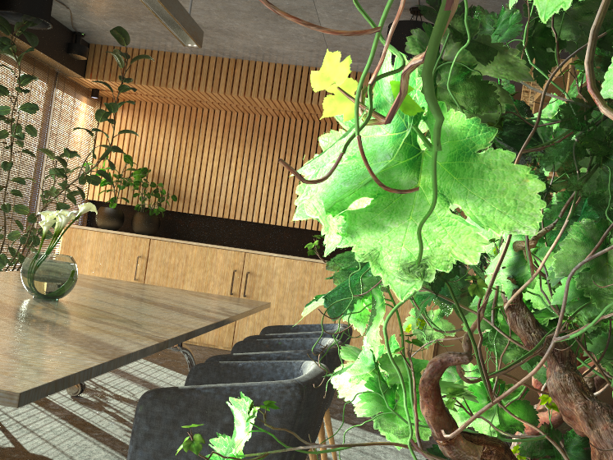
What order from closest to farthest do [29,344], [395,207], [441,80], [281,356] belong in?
1. [395,207]
2. [441,80]
3. [29,344]
4. [281,356]

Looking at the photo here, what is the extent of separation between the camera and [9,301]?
3.54 meters

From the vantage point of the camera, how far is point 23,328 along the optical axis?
282cm

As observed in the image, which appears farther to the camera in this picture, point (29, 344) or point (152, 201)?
point (152, 201)

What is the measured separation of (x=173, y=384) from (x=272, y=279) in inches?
105

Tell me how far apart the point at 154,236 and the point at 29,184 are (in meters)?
1.81

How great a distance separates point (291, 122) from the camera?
965 centimetres

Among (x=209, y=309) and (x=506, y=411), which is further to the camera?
(x=209, y=309)

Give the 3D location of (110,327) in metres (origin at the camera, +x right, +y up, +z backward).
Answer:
(-0.86, -0.43, -3.17)

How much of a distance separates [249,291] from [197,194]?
176 centimetres

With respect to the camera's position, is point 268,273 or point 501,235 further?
point 268,273

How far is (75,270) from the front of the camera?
386cm

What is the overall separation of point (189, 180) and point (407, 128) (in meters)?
9.65

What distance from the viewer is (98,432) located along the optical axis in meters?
4.76

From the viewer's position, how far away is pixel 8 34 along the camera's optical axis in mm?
6405

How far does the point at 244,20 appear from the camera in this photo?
23.1ft

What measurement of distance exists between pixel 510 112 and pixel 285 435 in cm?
184

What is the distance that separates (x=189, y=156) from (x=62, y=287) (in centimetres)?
614

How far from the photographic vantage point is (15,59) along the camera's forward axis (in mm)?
7355

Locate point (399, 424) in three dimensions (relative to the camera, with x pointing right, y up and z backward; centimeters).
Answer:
(12, -25, -94)

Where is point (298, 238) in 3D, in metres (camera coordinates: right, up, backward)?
(-0.11, -0.12, -9.78)

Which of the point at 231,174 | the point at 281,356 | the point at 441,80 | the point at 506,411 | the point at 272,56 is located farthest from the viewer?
the point at 231,174

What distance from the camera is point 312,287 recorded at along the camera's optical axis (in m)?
8.93
